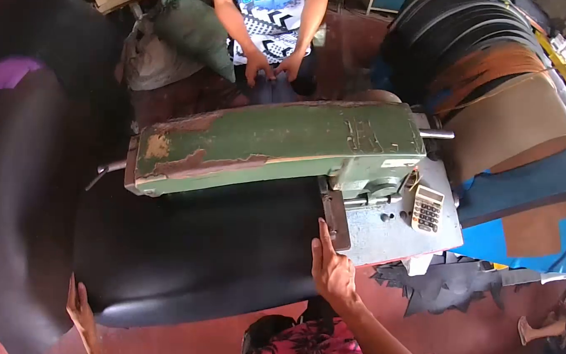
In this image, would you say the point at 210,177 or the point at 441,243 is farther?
the point at 441,243

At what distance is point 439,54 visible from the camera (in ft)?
2.690

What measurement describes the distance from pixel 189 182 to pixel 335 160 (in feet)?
0.858

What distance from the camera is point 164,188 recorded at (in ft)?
1.415

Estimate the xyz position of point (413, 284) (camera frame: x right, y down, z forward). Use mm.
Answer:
(731, 576, 1203)

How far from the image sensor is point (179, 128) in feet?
1.504

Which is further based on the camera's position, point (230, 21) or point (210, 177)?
point (230, 21)

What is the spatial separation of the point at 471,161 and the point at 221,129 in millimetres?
846

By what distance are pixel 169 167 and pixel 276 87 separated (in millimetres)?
422

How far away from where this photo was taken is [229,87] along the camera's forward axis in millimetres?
1808

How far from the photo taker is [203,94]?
1.698 meters

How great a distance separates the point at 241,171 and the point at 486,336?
2026 millimetres

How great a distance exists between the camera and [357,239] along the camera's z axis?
0.678 meters

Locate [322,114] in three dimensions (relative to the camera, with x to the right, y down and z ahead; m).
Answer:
(0.073, -0.120, 0.473)

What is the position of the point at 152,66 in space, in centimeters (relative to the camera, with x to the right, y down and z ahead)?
(-86.4, -76.5, 144.1)

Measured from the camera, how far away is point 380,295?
1.230 meters

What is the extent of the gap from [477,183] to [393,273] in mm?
729

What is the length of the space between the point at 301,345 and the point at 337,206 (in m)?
0.293

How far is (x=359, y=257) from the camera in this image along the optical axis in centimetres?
66.2

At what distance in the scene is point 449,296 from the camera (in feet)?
3.889
